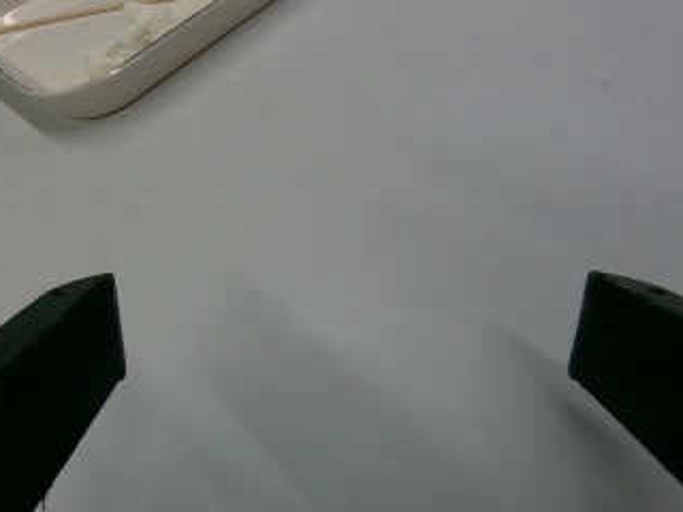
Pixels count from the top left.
<question>If you stretched a string from the point at column 466, row 71 straight to the point at column 393, row 382, how long would it be, in millimetres? A rough figure will do.</question>
<answer>120</answer>
<question>Please report the distance between the lens and the point at column 156, row 109. [millimetres] A rough figure will do.</question>
<answer>180</answer>
<question>need distance the point at column 602, row 342 to the point at column 496, row 353
[millimetres] A rough figure will do.</question>
<answer>31</answer>
<question>is the point at column 496, row 353 further away than 200mm from cam
True or false?</question>
<answer>False</answer>
<question>How do the point at column 466, row 71 and the point at column 383, row 491 compare, which is closer to the camera?</question>
<answer>point at column 383, row 491</answer>
<question>I'm checking: the point at column 24, row 163 further than 380mm from the camera? True or false?</question>
<answer>False</answer>
<question>Estimate the distance between the camera and the point at column 393, row 382. [millimetres] A rough figure will do.</question>
<answer>111</answer>
